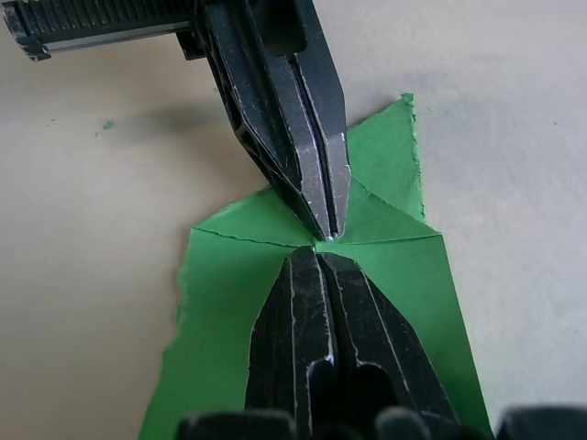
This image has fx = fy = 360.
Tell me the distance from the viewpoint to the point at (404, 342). 64 mm
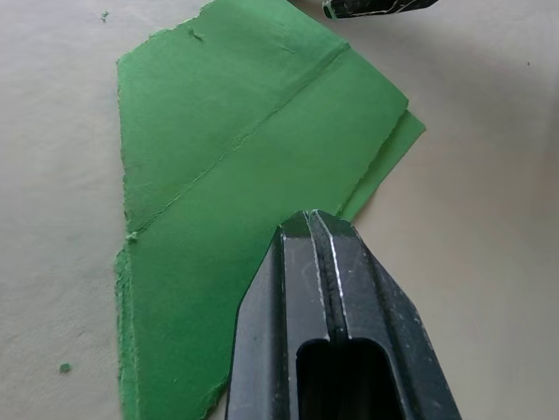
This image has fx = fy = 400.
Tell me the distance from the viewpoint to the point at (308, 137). 119 mm
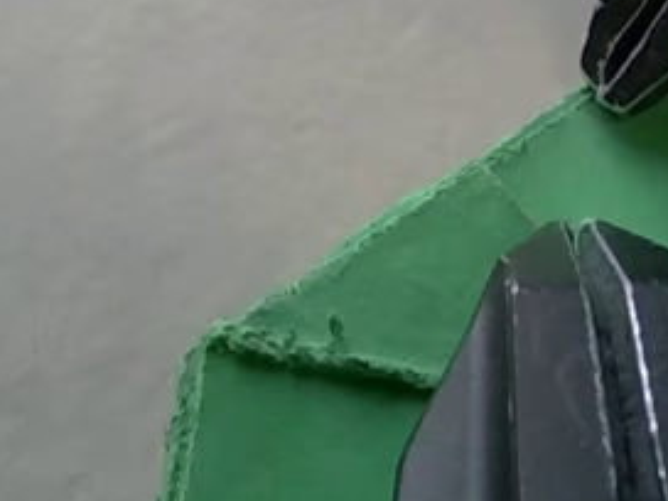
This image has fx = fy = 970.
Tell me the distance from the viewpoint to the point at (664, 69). 108 mm
